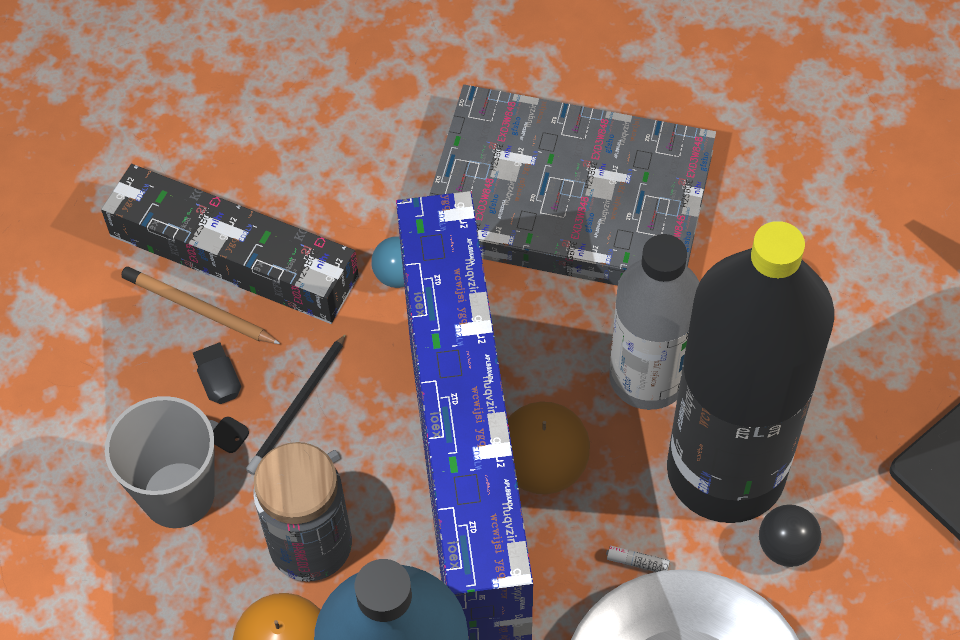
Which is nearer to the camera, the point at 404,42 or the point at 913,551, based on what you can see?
the point at 913,551

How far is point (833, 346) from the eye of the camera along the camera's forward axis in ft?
4.642

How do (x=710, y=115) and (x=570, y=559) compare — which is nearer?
(x=570, y=559)

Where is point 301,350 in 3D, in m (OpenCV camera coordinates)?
(-0.136, 0.023, 1.420)

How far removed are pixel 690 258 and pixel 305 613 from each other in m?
0.426

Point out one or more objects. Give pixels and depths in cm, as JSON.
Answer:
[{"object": "plug", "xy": [217, 374], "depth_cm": 139.4}, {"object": "battery", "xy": [637, 559], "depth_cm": 132.0}]

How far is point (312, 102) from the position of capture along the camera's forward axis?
1537 millimetres

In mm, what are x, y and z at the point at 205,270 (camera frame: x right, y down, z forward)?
(-214, -39, 1449)

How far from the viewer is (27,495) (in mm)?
1364

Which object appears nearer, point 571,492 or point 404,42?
point 571,492

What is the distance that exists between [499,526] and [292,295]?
360mm

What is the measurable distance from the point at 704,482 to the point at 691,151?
303mm

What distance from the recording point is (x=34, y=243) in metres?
1.472

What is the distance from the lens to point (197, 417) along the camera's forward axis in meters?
1.307

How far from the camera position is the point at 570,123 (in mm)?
1489

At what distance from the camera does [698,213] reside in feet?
4.840

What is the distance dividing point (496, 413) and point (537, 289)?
29.3 centimetres

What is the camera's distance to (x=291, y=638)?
1.241m
